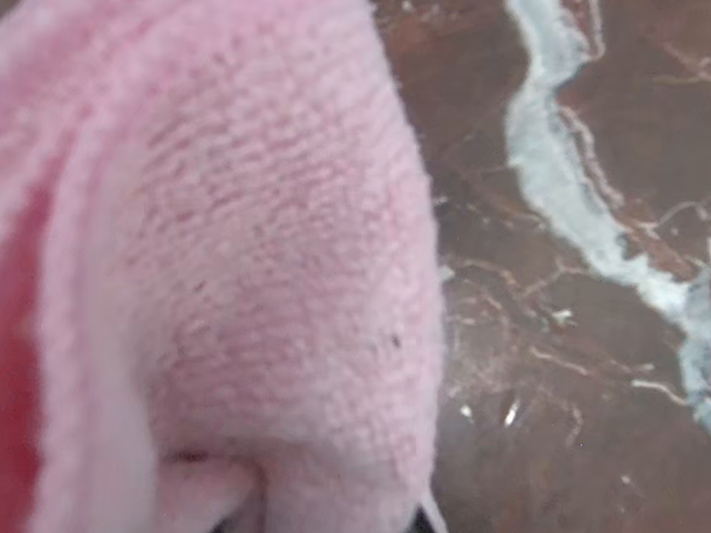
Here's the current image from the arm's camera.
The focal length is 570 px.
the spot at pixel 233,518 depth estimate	8.7 cm
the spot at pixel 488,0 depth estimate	8.5 cm
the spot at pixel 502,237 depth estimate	10.3 cm
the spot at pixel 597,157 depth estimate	10.2 cm
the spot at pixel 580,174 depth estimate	10.2 cm
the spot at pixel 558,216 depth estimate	10.4 cm
